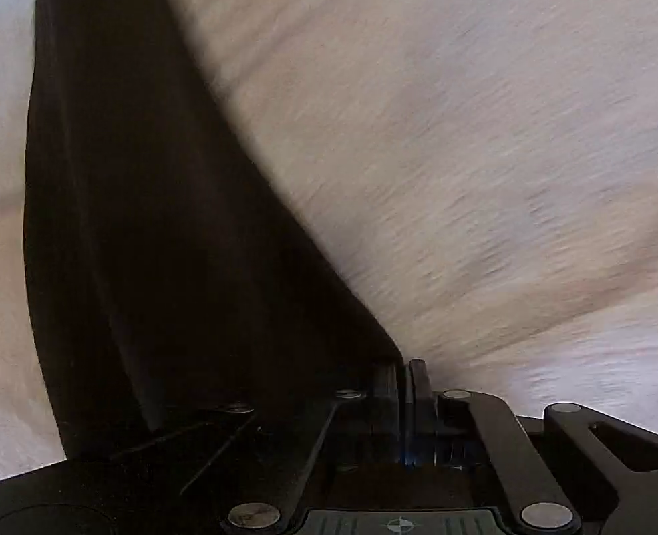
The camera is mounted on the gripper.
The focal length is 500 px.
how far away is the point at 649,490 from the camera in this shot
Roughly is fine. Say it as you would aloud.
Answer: Five centimetres
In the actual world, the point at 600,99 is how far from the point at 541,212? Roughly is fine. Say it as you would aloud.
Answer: Five centimetres
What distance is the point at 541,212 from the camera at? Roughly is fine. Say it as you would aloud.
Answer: Fifteen centimetres
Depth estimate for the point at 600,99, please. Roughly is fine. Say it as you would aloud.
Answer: Fifteen centimetres
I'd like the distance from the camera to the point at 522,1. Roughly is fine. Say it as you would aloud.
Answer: Sixteen centimetres
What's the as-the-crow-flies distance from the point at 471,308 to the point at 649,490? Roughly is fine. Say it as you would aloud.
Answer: Ten centimetres
